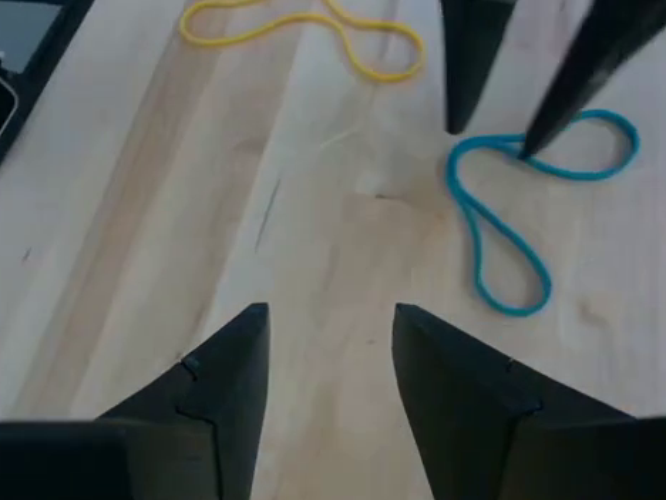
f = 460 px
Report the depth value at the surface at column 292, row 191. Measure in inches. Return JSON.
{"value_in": 8.3}
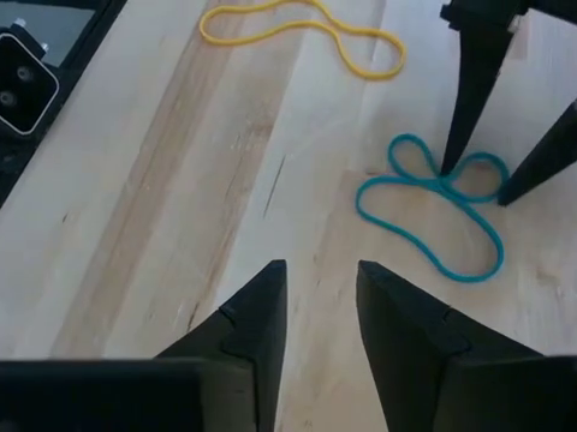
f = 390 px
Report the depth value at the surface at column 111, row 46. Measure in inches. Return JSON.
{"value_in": 10.6}
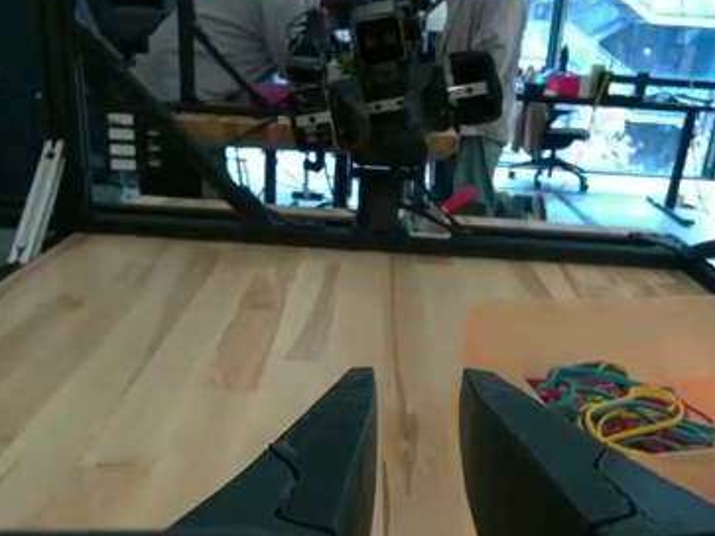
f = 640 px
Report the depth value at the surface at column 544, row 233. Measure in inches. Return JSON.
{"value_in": 31.5}
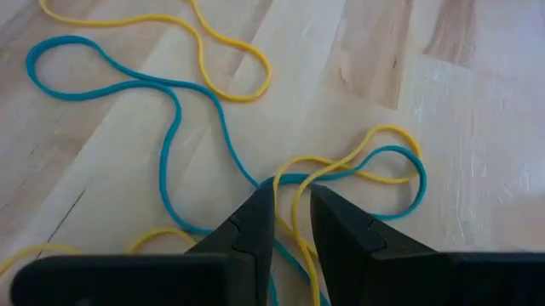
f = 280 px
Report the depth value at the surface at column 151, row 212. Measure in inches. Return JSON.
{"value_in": 4.4}
